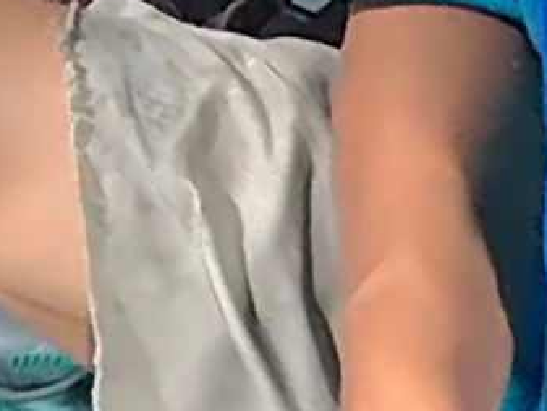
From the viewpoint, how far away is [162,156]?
0.44 m

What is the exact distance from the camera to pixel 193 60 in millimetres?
465

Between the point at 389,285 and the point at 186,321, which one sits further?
the point at 186,321

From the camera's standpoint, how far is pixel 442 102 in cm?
34.9

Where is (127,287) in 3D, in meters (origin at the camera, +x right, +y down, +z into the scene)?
(-0.060, 0.033, 0.461)

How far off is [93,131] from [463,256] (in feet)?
0.59

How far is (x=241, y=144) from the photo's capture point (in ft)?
1.47

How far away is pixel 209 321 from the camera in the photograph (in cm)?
46.4

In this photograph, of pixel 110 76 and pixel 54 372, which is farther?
pixel 54 372

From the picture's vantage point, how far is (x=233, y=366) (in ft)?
1.55

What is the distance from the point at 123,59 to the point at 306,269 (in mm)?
111

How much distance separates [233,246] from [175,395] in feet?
0.29

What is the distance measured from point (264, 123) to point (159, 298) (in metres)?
0.08

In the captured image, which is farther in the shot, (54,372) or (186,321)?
(54,372)

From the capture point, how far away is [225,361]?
47.1cm

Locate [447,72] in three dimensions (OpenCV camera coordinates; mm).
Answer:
(53, -41, 357)

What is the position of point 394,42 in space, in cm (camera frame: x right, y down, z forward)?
(4.0, -5.4, 38.2)

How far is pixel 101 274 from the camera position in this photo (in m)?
0.46

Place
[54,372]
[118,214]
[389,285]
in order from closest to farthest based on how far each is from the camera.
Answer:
[389,285]
[118,214]
[54,372]

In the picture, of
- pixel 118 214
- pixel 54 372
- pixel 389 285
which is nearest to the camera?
pixel 389 285

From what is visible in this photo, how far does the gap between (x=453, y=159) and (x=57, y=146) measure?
18.2cm

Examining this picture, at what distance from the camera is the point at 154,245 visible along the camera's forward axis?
45.2cm

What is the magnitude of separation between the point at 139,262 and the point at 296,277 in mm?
64
